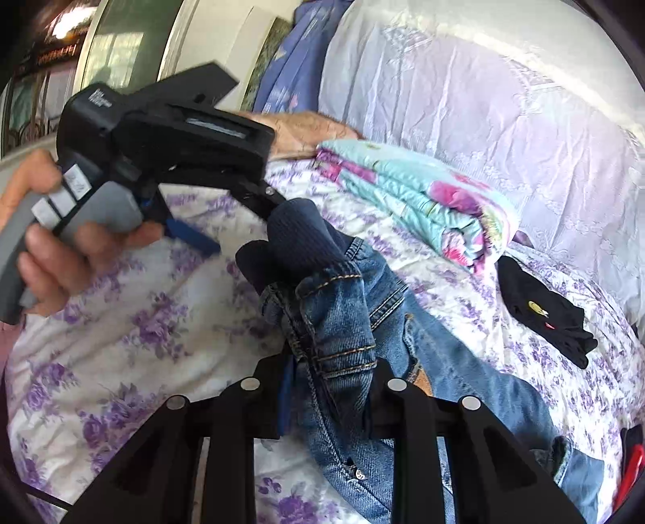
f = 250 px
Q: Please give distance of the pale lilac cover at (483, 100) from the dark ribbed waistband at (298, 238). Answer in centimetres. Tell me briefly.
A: That's roughly 81.0 centimetres.
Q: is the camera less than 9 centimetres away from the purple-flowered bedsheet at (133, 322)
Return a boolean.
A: False
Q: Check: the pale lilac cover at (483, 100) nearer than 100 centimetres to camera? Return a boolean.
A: True
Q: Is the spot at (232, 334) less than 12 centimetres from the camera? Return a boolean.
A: False
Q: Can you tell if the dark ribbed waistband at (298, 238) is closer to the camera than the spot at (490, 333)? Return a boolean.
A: True
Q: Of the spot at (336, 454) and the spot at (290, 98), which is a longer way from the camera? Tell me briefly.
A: The spot at (290, 98) is more distant.
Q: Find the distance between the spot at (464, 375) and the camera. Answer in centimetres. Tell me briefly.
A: Roughly 15.8 centimetres from the viewpoint.
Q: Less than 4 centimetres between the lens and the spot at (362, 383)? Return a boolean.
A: False
